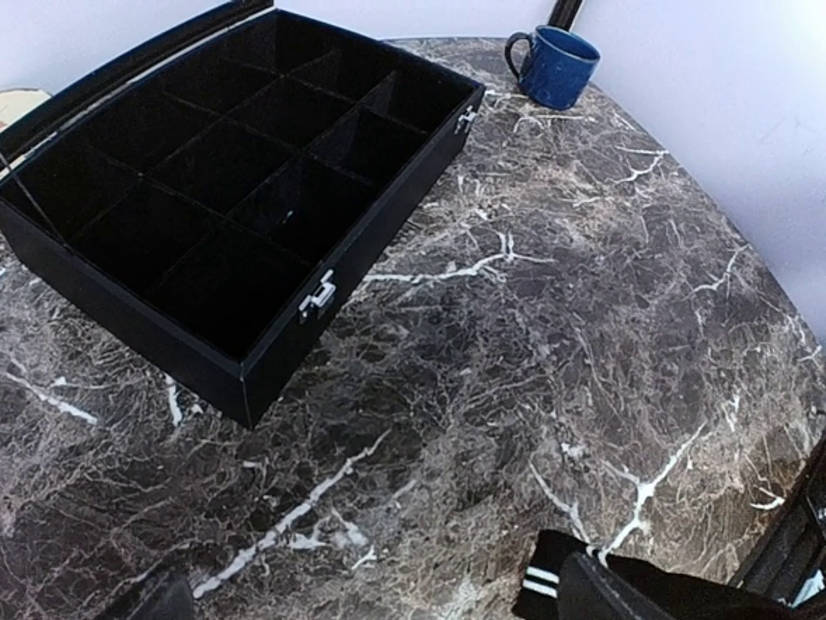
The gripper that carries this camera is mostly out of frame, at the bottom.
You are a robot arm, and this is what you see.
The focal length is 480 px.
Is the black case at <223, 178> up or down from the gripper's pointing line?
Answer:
Up.
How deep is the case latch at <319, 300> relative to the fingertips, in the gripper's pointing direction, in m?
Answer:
0.171 m.
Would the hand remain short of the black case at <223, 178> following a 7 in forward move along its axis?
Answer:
Yep.
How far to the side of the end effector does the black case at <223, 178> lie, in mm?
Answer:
Left: 115 mm.
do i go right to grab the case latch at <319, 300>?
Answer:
Nope.
